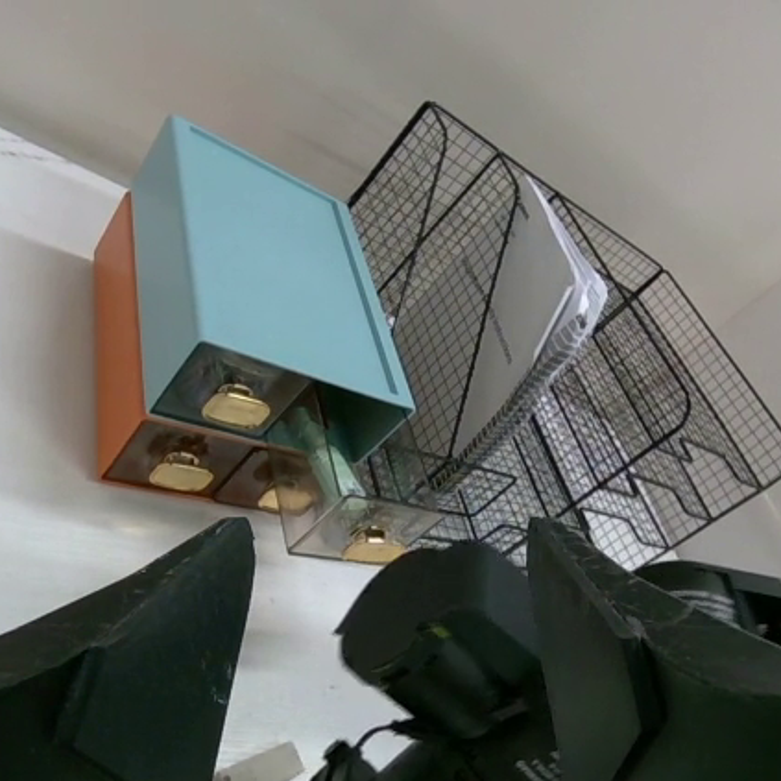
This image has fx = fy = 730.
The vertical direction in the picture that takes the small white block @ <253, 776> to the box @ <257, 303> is up.
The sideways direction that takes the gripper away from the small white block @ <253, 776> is right.
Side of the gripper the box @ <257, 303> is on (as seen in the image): left
